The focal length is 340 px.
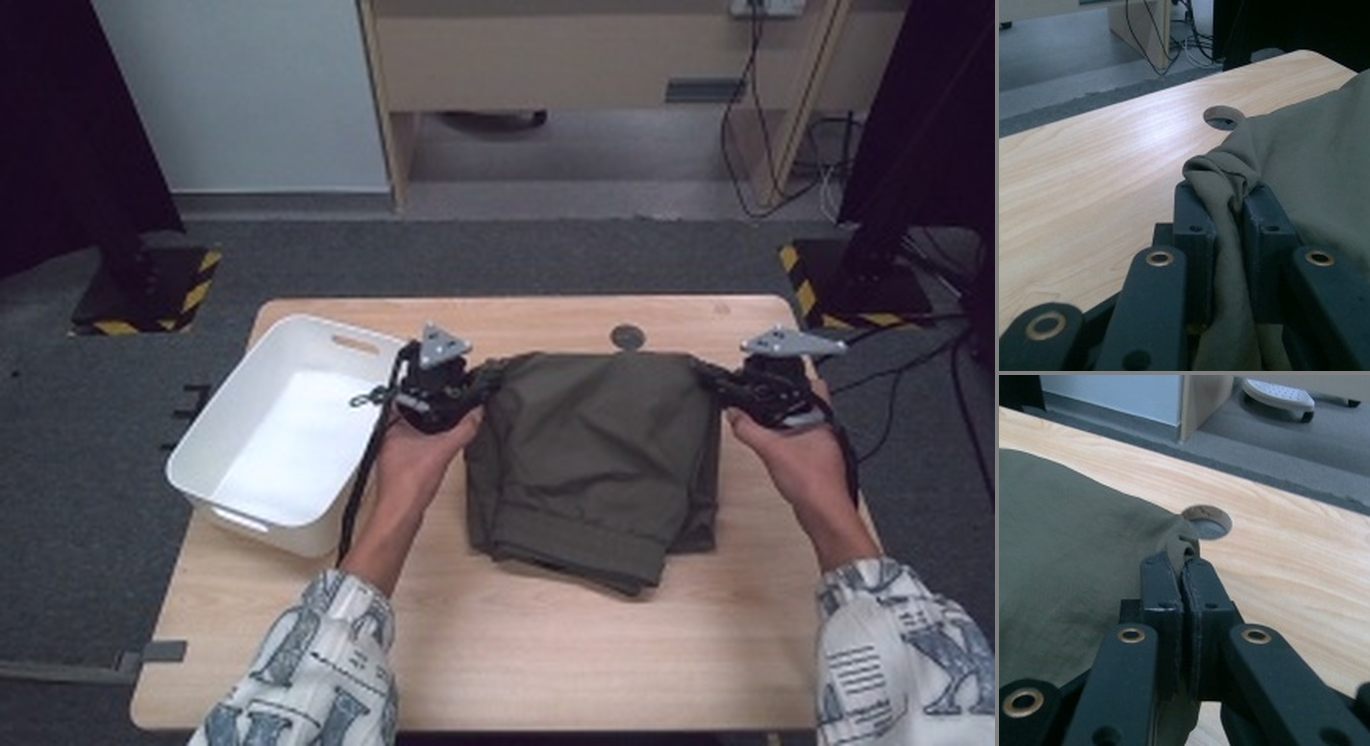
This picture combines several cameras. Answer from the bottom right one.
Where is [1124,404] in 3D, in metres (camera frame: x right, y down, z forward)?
(-0.284, -0.738, 1.566)

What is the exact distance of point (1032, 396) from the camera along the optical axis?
144.2 cm

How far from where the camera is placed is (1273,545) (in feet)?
1.008

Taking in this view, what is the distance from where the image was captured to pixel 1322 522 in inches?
13.14

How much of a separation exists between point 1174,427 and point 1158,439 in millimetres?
95

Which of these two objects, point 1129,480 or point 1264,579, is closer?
point 1264,579

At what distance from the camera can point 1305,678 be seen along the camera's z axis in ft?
0.192

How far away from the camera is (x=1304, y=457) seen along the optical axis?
154.1cm

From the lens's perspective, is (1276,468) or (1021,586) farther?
(1276,468)

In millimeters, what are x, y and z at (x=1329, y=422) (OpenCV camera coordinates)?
(718, -696, 1778)

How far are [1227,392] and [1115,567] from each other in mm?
1981

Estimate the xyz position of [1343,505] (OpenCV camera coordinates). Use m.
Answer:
(0.584, -0.205, 1.329)

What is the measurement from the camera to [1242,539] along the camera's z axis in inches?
12.18

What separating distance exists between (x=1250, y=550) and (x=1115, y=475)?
0.554ft

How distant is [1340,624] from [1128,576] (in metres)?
0.200

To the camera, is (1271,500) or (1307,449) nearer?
(1271,500)

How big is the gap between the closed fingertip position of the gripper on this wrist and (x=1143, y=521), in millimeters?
27

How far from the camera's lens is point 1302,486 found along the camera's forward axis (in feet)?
4.572

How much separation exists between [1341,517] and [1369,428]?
171.3 cm

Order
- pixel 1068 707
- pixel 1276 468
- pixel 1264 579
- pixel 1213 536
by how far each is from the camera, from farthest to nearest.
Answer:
pixel 1276 468
pixel 1213 536
pixel 1264 579
pixel 1068 707

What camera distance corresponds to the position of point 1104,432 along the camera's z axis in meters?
1.595

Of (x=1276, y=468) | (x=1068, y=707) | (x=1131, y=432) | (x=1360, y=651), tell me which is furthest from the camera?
(x=1131, y=432)

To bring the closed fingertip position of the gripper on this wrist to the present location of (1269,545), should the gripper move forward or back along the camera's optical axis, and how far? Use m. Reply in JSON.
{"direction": "forward", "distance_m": 0.194}

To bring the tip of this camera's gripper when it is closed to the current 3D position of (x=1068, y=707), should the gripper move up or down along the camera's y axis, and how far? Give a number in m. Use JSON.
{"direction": "down", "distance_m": 0.019}

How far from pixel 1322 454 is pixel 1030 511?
1.651 metres

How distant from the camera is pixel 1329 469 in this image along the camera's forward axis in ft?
4.885

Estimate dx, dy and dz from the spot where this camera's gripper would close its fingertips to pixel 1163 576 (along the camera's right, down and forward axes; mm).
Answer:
(-1, -2, -21)
